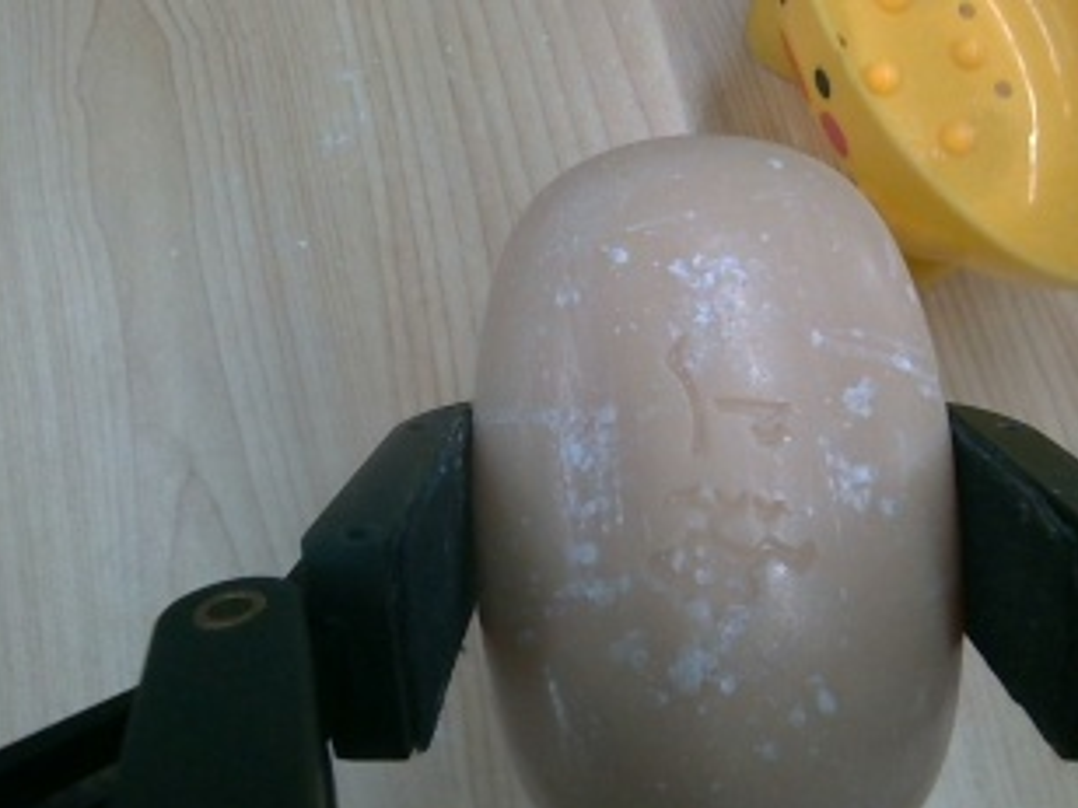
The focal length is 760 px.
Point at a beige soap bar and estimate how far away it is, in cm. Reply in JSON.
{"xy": [715, 522], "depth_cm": 6.8}
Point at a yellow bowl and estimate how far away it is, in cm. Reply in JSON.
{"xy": [1030, 117], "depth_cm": 16.7}
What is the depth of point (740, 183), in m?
0.08
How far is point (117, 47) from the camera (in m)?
0.18
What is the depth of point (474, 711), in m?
0.16
